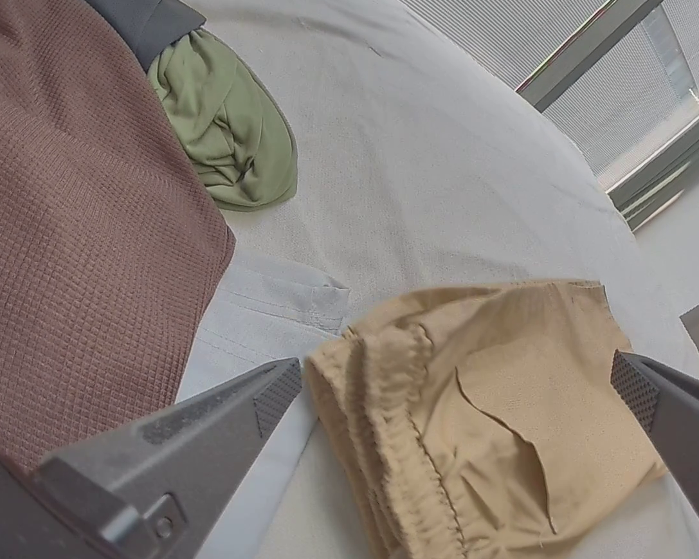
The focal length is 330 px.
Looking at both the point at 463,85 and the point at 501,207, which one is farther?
the point at 463,85

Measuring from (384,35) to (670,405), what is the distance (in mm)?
679

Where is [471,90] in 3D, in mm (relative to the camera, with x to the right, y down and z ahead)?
(272, -443, 662)

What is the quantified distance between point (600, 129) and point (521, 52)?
0.677 metres

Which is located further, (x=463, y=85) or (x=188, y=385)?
(x=463, y=85)

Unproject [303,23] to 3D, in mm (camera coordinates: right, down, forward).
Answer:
(-81, -322, 361)

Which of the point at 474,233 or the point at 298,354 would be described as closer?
the point at 298,354

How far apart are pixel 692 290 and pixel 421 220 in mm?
2041

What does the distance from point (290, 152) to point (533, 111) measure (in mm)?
1271

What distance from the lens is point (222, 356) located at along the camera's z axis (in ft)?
0.530

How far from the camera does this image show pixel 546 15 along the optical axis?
0.881 m

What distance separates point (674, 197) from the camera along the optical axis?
1.330 metres

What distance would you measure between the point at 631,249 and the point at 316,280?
1.062 m

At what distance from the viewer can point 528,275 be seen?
0.355 metres

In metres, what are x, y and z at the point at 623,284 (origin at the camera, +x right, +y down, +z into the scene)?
(0.564, 0.042, 0.555)

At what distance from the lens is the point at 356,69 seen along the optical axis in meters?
0.381

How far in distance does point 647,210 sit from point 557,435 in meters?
2.106

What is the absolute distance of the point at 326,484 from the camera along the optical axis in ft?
0.553

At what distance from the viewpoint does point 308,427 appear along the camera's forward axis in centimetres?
17.5

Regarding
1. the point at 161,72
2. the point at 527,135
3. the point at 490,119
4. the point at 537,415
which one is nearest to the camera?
the point at 161,72

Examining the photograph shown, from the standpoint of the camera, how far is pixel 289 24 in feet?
1.128

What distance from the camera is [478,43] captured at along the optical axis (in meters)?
1.018

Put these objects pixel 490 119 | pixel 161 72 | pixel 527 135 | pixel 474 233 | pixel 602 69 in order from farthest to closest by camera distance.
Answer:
pixel 602 69, pixel 527 135, pixel 490 119, pixel 474 233, pixel 161 72
